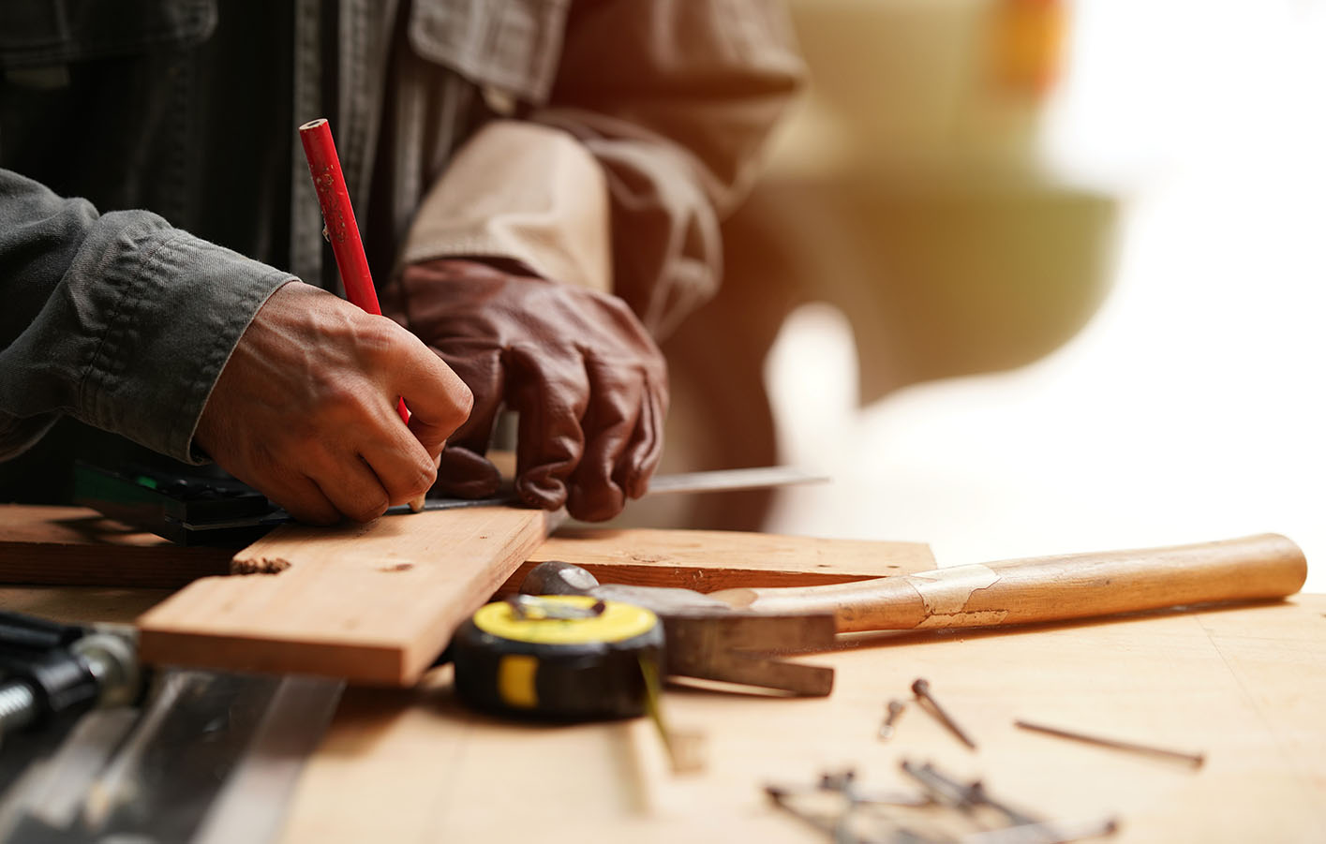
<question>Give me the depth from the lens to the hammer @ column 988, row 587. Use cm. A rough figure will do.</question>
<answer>About 60 centimeters</answer>
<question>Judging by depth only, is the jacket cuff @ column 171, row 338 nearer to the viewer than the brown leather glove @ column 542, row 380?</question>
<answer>Yes</answer>
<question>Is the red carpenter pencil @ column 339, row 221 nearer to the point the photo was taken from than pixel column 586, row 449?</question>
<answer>Yes</answer>
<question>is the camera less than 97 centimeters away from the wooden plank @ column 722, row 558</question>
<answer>Yes</answer>
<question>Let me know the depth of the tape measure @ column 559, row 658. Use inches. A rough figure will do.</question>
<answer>About 19 inches</answer>
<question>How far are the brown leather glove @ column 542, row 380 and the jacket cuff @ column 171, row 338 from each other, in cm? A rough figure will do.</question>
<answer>About 17 centimeters</answer>
